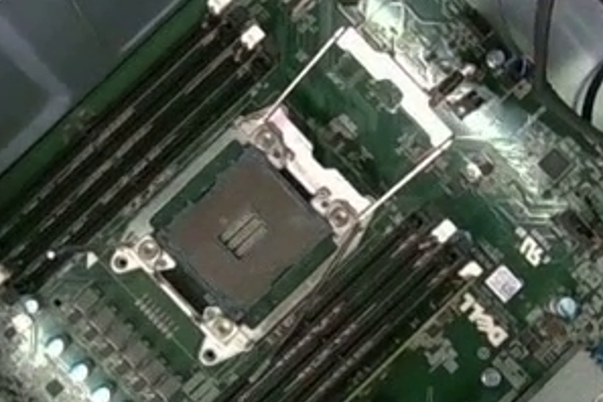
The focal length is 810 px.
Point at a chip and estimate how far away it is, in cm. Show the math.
Position in the image: (248, 230)
Opposite edges: (193, 282), (293, 189)
Size in the image = √((293 - 193)² + (282 - 189)²) = 137 px
Physical size ≈ 5.9 cm
Depth = focal length · physical size / size in the image = 810 · 5.9 / 137 = 34.9 cm
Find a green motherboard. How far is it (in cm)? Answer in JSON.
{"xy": [313, 230], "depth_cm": 34.9}
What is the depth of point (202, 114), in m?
0.35
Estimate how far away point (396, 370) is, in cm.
35.3
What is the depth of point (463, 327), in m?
0.35
